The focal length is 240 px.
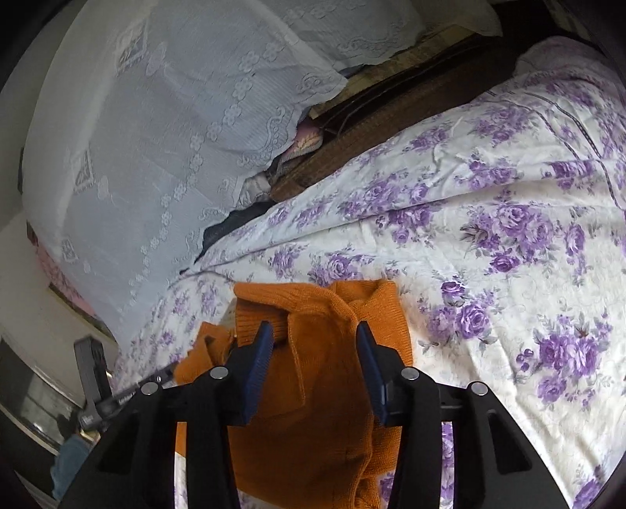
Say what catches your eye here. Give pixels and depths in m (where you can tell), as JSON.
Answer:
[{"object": "lace cloth", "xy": [157, 136]}, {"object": "flowered sheet", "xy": [489, 235], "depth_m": 0.133}, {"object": "sweater", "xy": [313, 391]}]

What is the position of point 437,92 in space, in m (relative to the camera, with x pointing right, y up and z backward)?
(0.238, 0.337, -0.333)

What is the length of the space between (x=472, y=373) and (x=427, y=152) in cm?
19.5

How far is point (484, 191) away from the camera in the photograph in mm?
140

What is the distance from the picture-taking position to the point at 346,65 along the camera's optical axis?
32.0 cm

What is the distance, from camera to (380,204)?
203 millimetres

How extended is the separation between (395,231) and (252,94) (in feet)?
1.327

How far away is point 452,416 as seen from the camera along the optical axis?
0.060 m

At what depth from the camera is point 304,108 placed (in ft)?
1.279

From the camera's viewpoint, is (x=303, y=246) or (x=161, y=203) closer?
(x=303, y=246)

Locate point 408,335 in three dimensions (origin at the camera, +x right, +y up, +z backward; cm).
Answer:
(5.7, -4.3, -13.5)

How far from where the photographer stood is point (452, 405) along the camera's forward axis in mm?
61

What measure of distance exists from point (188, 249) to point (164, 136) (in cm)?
36.6

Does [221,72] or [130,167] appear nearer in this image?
[221,72]

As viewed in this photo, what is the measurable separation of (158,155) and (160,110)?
0.424 ft

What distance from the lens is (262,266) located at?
0.327 meters

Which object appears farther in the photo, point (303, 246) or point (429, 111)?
point (429, 111)

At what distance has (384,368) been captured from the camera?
79mm
